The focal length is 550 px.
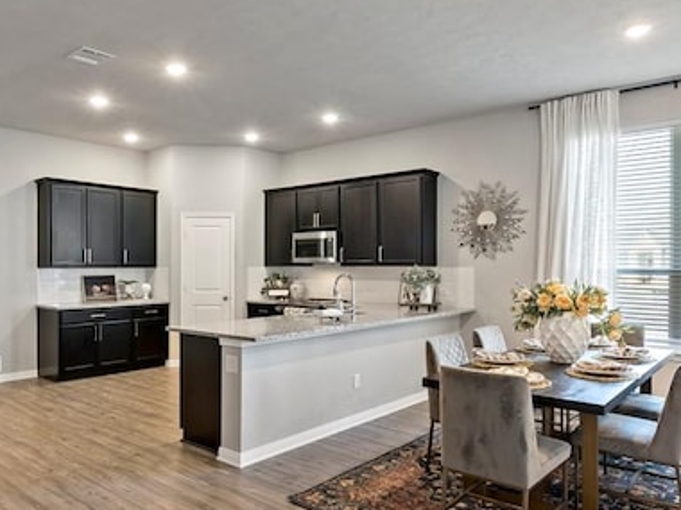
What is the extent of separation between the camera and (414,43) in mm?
4075

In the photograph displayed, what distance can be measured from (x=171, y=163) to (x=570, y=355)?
19.1 ft

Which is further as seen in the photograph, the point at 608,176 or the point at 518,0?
the point at 608,176

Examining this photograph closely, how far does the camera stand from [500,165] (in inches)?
233

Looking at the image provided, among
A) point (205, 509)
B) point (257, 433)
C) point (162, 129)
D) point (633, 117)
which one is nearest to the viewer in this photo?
point (205, 509)

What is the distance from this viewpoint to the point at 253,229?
7777 mm

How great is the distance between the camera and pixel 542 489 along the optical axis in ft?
11.0

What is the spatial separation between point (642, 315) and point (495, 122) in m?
2.45

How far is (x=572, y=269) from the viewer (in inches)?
207

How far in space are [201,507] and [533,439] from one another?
1.89 metres

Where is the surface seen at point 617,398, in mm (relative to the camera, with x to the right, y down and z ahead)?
(1379, 714, 2740)

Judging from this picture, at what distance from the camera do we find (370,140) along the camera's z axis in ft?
23.2

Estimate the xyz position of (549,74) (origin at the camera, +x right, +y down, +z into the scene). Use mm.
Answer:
(1790, -1552, 4719)

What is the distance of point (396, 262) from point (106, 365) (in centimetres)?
376

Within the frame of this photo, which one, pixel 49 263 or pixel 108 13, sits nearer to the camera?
pixel 108 13

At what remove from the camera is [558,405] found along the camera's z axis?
2.69m

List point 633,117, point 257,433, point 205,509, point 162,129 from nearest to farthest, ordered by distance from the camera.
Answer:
point 205,509 → point 257,433 → point 633,117 → point 162,129

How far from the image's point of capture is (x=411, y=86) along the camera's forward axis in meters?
5.06

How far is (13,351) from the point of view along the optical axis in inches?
260

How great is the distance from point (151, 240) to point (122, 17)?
4468mm

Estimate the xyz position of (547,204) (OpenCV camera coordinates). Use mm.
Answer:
(2048, -496, 5446)

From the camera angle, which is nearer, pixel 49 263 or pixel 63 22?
pixel 63 22

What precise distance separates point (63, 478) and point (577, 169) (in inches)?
196
